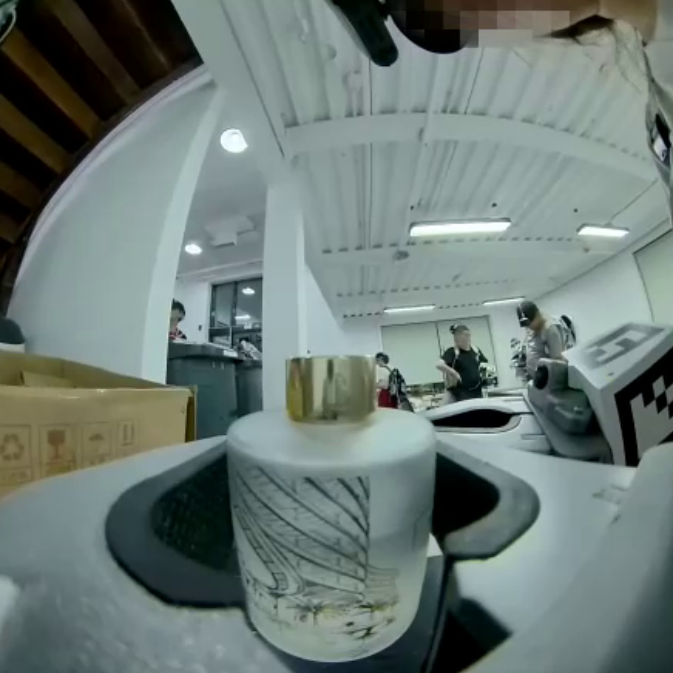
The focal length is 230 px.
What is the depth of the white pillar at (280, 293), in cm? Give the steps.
Real size ≈ 26.5 cm
Endpoints: (264, 293), (304, 293)
Apparent size = 304 − 264 = 40 px
Depth = focal length × real size ÷ apparent size = 230 × 26.5 ÷ 40 = 152.4 cm
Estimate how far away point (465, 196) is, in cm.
209.7
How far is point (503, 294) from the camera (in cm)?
433.6
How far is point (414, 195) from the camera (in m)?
2.12
